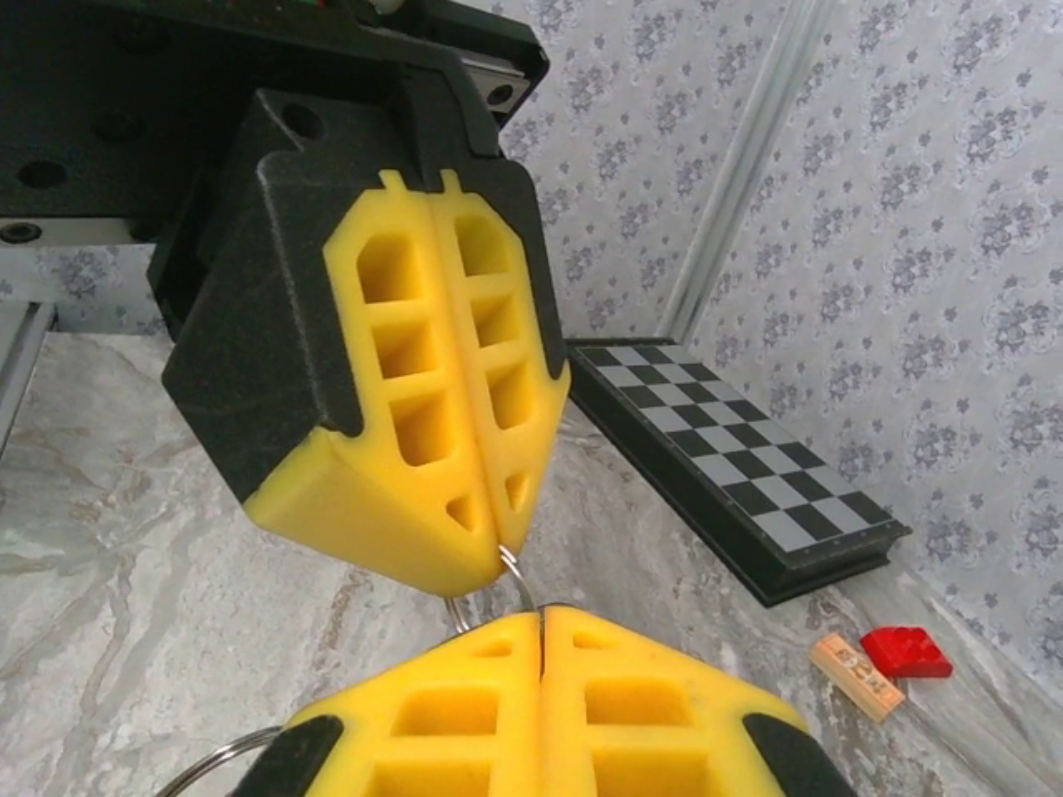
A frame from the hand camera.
- gripper opening for the small red block: 3.7 cm
- physical length of the small red block: 5.6 cm
- camera depth of the small red block: 47.8 cm
